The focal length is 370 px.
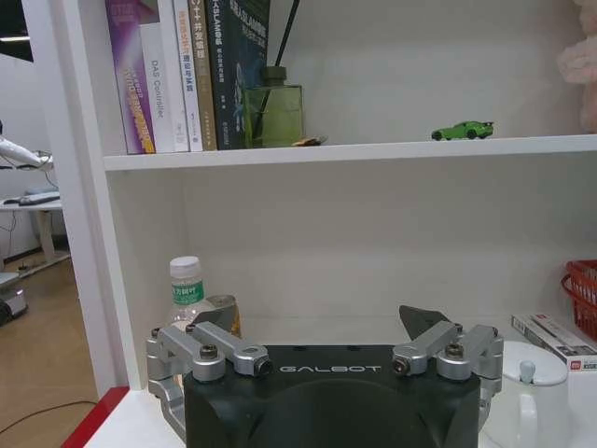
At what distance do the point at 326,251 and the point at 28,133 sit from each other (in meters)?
4.587

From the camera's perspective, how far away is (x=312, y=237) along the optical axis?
722 mm

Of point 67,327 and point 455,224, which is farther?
point 67,327

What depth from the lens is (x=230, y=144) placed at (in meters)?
0.507

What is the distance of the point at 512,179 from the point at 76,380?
6.888 ft

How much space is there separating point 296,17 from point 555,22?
1.417 ft

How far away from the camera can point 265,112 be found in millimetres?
552

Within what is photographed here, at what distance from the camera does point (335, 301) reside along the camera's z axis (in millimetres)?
748

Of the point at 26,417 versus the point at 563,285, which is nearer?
the point at 563,285

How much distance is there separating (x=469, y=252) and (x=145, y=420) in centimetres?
61.4

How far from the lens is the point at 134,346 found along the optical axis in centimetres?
53.4

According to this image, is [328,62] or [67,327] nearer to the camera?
[328,62]

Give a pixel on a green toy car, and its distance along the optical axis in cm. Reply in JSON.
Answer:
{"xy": [463, 130], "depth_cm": 50.3}

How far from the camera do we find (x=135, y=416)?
19.54 inches

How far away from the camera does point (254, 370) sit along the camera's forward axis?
0.471ft

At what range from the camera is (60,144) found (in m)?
0.722

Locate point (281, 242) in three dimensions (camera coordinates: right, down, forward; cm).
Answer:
(-3.7, 2.6, 73.0)

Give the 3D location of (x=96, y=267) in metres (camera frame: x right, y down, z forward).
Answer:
(-0.433, 0.082, 0.778)
